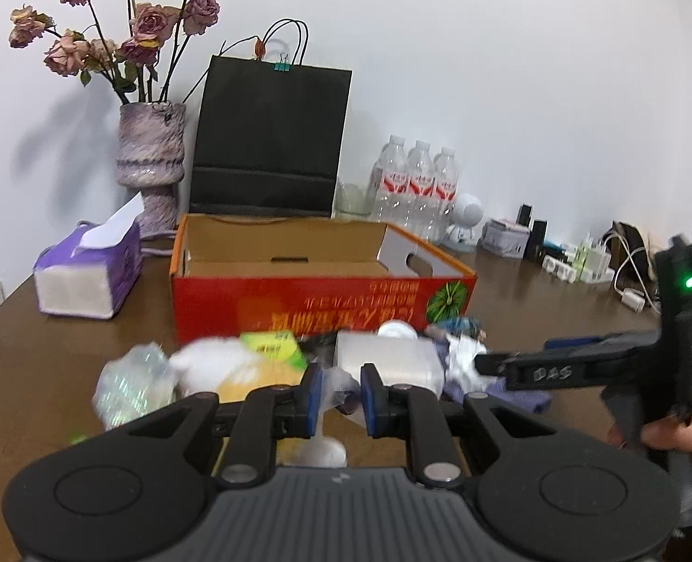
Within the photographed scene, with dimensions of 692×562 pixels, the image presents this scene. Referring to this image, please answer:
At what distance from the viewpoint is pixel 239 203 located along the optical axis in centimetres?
56.8

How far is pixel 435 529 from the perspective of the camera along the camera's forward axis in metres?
0.043

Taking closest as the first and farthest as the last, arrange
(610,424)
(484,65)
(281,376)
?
1. (281,376)
2. (610,424)
3. (484,65)

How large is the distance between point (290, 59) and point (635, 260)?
44.50 inches

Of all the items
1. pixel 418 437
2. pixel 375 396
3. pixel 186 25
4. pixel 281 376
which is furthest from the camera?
pixel 186 25

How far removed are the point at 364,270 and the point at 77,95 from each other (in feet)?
2.278

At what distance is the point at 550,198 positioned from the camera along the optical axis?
0.885 meters

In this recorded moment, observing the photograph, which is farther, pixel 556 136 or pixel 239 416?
pixel 556 136

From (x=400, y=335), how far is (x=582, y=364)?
0.188 m

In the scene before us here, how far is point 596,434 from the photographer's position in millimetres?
249

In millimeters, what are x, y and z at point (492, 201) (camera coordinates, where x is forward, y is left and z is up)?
(838, -384, 209)

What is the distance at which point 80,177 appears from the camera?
0.550 metres

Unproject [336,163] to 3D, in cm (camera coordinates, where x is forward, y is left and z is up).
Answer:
(58.0, 1.6, 20.4)

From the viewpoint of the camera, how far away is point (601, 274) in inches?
30.08

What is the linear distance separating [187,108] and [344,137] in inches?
12.82

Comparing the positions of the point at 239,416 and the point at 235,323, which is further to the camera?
the point at 235,323

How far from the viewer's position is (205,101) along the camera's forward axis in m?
0.485

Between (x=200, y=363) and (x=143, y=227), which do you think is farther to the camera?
(x=143, y=227)

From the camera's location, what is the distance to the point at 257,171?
1.833ft

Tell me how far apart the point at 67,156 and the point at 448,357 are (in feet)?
2.586

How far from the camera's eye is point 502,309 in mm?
497

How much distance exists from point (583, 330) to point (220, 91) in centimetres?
71.3

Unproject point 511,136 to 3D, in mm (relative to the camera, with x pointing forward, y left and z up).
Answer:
(774, -429, 375)
